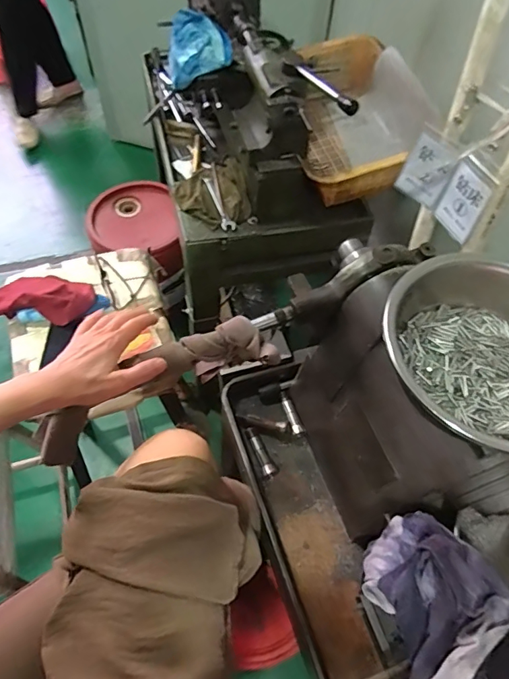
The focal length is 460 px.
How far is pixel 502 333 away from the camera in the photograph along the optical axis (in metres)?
0.43

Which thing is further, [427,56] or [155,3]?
[155,3]

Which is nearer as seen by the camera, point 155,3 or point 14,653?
point 14,653

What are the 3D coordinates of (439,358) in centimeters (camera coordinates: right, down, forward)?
(16.4, 1.7, 41.5)

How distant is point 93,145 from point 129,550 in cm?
230.0

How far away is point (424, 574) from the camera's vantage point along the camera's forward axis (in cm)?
37.7

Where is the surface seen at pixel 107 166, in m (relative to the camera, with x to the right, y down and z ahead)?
(-0.706, -0.830, 2.206)

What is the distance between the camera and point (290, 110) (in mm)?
738

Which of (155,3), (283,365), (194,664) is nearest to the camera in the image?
(194,664)

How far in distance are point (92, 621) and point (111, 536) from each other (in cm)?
6.4

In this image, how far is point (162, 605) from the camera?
351mm

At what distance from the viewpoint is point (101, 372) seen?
0.44 meters

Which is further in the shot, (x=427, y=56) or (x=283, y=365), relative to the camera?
(x=427, y=56)

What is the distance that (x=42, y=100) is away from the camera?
2348mm

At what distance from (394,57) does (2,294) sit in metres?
0.94

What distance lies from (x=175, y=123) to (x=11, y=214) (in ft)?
3.88

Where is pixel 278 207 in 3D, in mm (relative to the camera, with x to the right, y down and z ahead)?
(45, -249, 883)

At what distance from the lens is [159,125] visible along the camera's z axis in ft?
3.54

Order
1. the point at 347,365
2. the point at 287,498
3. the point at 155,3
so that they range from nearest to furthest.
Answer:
the point at 347,365, the point at 287,498, the point at 155,3

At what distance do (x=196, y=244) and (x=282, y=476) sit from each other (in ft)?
1.49

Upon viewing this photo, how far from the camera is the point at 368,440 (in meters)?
0.53

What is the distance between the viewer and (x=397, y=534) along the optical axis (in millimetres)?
423

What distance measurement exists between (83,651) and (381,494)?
1.056 feet
